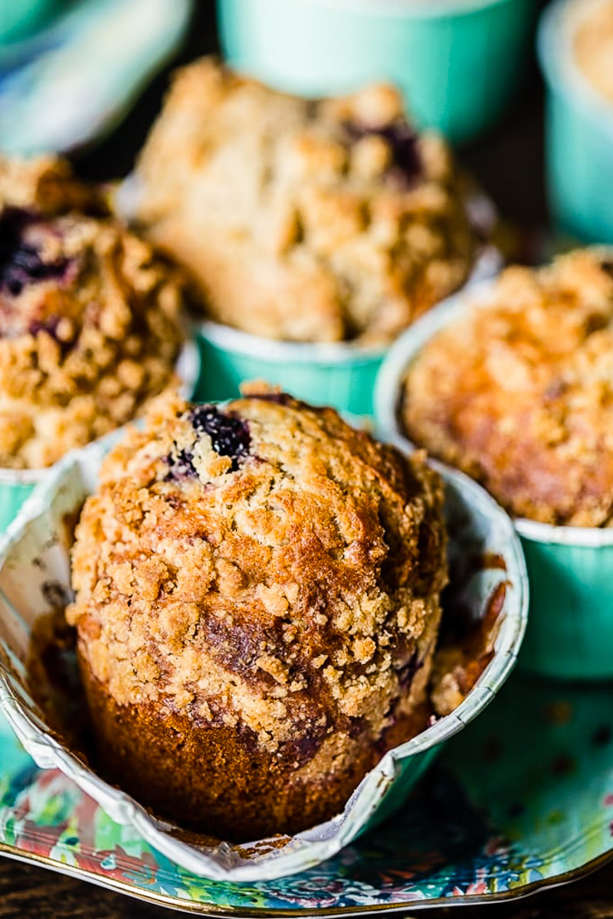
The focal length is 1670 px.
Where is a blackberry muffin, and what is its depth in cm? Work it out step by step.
Pixel: (254, 608)
Edges: (225, 836), (284, 395)
Apparent span = √((284 - 225)² + (836 - 395)²) = 445 px
Physical span ≈ 7.4 cm
Depth = focal length × physical span / apparent span = 1670 × 7.4 / 445 = 27.8 cm
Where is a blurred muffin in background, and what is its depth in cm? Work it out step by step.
Pixel: (303, 207)
Edges: (145, 147), (468, 271)
Apparent span = √((468 - 145)² + (271 - 147)²) = 346 px
Physical span ≈ 7.5 cm
Depth = focal length × physical span / apparent span = 1670 × 7.5 / 346 = 36.2 cm
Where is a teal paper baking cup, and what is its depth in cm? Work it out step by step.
Pixel: (303, 359)
Edges: (198, 387), (498, 268)
Apparent span = √((498 - 198)² + (387 - 268)²) = 323 px
Physical span ≈ 6.9 cm
Depth = focal length × physical span / apparent span = 1670 × 6.9 / 323 = 35.7 cm
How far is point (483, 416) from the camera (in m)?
0.324
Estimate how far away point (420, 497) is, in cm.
29.2
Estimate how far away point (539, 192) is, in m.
0.489
